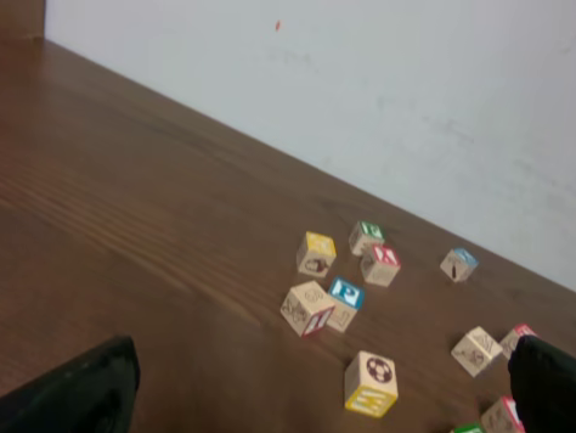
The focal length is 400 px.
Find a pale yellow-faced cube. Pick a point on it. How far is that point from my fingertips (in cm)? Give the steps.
Where the fingertips would meet: at (317, 358), depth ≈ 9.5 cm
Pale yellow-faced cube: at (316, 253), depth ≈ 38.8 cm
Ahead = object depth - fingertip depth = 38.8 - 9.5 = 29.3 cm
Right of the fingertips ≈ -0.4 cm
Down from the fingertips ≈ 0.0 cm
Distance = √(ahead² + right² + down²) = √(29.3² + (-0.4)² + 0.0²) = 29.3 cm
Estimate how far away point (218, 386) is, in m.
0.266
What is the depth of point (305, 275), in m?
0.399
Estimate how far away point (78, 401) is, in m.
0.076
